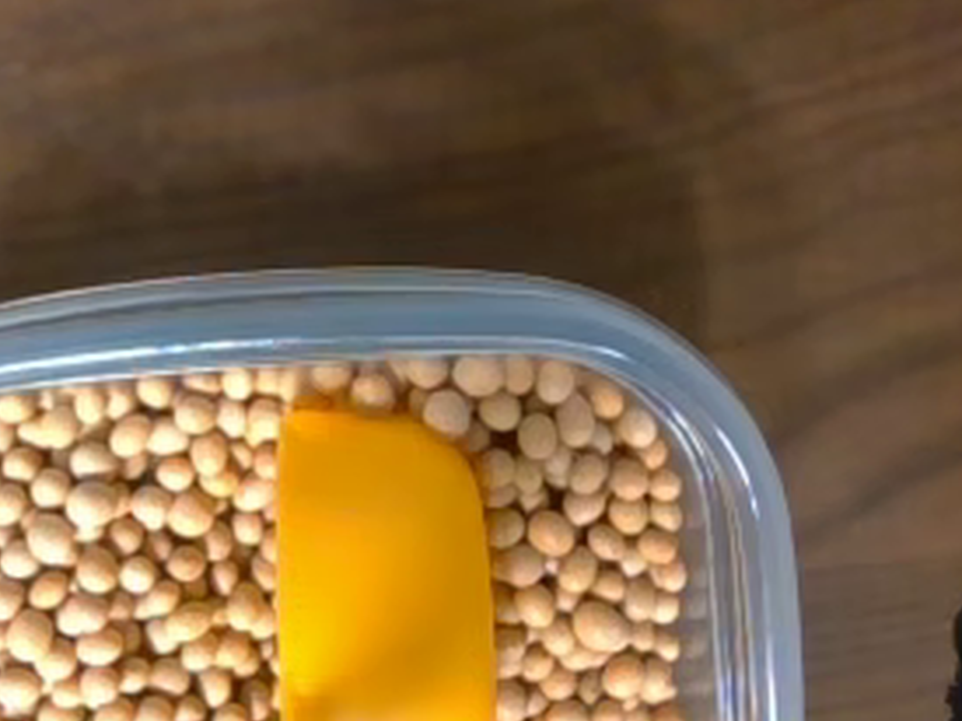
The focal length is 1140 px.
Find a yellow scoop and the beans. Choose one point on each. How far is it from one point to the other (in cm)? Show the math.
Yellow scoop: pixel (383, 603), depth ≈ 16.4 cm
Beans: pixel (82, 638), depth ≈ 18.0 cm
Difference across the image ≈ 4.8 cm
Depth difference = 18.0 − 16.4 = 1.6 cm
Distance = √(difference across the image² + depth difference²) = √(4.8² + 1.6²) = 5.1 cm
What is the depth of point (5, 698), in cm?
18.1
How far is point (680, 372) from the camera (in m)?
0.161
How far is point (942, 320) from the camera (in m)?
0.229
